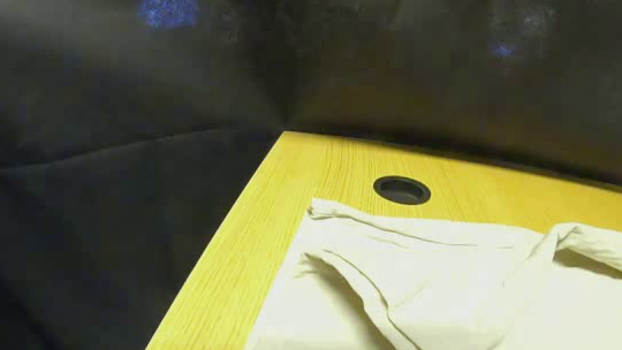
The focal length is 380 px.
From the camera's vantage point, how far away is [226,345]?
17.0 cm

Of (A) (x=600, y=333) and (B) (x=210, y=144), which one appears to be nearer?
(A) (x=600, y=333)

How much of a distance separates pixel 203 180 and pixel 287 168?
0.120 meters

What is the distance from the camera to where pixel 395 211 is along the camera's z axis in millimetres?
320

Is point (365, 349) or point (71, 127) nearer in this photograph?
point (365, 349)

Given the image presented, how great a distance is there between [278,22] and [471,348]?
378 mm

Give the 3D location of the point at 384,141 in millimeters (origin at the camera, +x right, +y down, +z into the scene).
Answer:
(92, -50, 458)

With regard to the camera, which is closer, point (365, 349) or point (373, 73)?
point (365, 349)

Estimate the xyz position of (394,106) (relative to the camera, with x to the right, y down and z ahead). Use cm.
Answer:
(9.7, -9.3, 41.7)

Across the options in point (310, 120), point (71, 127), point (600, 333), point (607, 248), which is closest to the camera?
point (600, 333)

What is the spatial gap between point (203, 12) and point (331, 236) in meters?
0.299

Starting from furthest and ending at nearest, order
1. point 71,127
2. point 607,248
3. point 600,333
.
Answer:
point 71,127 → point 607,248 → point 600,333

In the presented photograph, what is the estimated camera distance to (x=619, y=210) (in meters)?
0.356

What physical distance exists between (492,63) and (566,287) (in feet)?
0.903

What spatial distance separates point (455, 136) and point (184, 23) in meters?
0.343

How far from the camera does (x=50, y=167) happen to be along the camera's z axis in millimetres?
346

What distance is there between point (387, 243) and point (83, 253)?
1.235 feet

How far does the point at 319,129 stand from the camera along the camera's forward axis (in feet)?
1.490

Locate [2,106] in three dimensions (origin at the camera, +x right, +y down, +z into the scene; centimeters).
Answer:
(-33.1, -10.4, 29.3)

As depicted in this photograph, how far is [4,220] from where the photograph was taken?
0.329 metres

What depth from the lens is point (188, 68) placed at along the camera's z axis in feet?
1.244

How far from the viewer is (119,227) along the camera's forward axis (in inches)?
16.13

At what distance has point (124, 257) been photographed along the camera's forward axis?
16.76 inches
